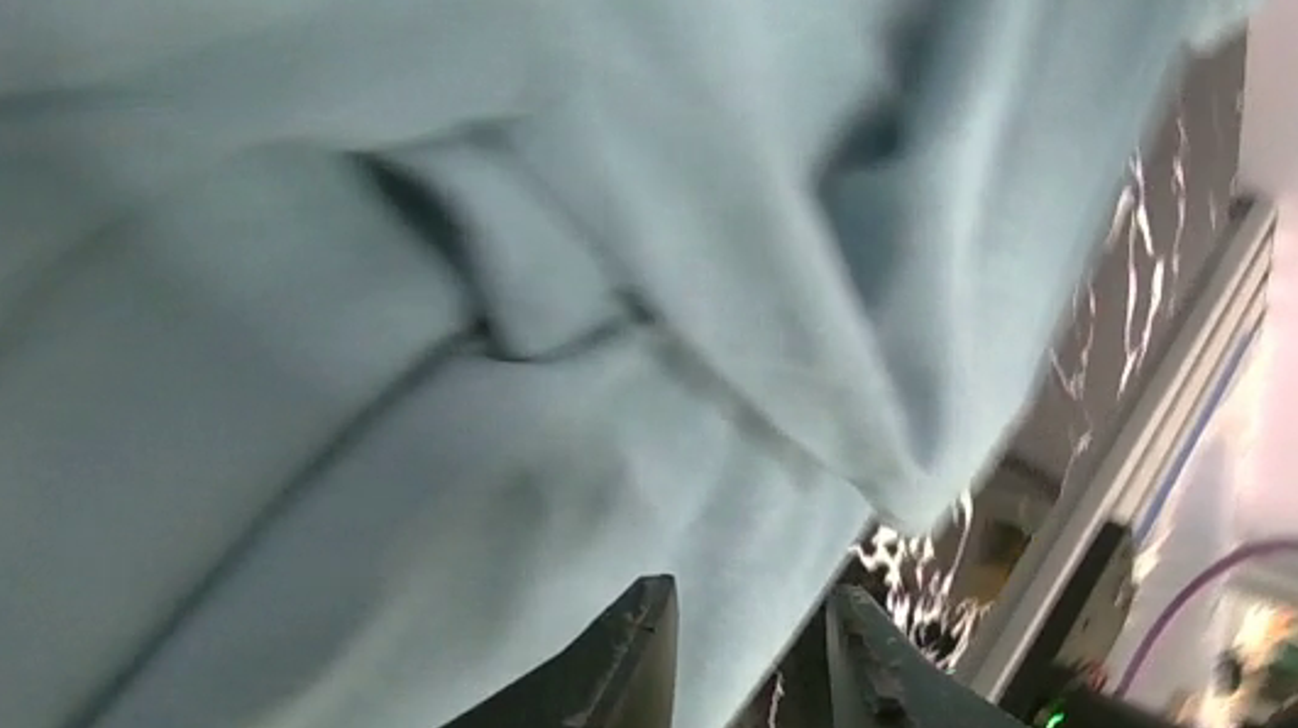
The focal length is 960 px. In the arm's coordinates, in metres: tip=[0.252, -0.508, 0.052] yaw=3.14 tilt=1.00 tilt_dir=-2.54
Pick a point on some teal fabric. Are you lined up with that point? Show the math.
Teal fabric: pixel (470, 260)
Spot straight below the gripper: (606, 555)
Offset right in the image: about -0.024 m
Offset up in the image: about 0.053 m
Image right, in the arm's axes = (cos(yaw), sin(yaw)) = (cos(3.14), sin(3.14)) = (-1.000, 0.002)
Image up, in the arm's axes = (-sin(yaw), cos(yaw)) = (-0.002, -1.000)
Move = offset right * image right + offset up * image up = -0.024 * (-1.000, 0.002) + 0.053 * (-0.002, -1.000) = (0.024, -0.053) m
Goal = tip + move = (0.252, -0.508) + (0.024, -0.053) = (0.276, -0.561) m
Distance to move = sqrt(0.024^2 + (-0.053)^2) = 0.058 m
Lined up (within 0.02 m)? 0.058 >= 0.02, so no
